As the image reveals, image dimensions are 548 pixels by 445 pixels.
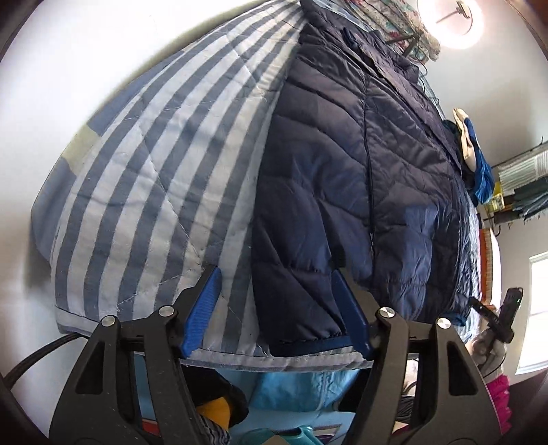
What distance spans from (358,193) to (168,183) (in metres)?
0.141

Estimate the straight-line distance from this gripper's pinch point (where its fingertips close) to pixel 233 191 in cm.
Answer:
5.7

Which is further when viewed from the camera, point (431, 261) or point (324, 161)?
point (431, 261)

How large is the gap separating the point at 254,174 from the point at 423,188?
20.1 cm

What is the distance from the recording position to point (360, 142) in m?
0.186

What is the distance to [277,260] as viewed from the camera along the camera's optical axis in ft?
0.390

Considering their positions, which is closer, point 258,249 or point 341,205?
point 258,249

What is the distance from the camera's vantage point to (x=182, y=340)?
0.203 feet

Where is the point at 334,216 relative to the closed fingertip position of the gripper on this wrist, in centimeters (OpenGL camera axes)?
(4.3, 3.5, -1.6)

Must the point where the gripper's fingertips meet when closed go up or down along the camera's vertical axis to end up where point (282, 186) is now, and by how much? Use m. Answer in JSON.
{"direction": "up", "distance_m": 0.054}

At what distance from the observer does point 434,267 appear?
193mm

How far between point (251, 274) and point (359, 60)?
14.00 inches

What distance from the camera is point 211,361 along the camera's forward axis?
103mm

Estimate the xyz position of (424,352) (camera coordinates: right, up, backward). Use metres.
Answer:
(0.063, -0.056, -0.057)

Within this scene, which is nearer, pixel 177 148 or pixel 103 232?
pixel 103 232

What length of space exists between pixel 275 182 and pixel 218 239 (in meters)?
0.050

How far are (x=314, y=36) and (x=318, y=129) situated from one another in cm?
19.4

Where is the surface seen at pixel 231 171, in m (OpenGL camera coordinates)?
(-0.027, 0.030, -0.134)

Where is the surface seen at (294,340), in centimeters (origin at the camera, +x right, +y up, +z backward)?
(1.2, -7.2, -10.8)

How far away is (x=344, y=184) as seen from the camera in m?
0.160

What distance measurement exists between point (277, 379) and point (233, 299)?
16.59 inches

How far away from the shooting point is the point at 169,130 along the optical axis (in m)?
0.120

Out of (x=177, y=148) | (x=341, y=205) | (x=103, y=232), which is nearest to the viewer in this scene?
(x=103, y=232)

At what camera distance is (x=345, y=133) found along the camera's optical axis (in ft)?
0.585

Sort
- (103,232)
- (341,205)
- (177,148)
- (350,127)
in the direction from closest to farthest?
(103,232) < (177,148) < (341,205) < (350,127)

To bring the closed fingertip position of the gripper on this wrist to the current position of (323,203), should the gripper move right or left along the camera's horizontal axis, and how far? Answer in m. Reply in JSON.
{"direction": "right", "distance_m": 0.035}

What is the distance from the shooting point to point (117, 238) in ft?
0.302
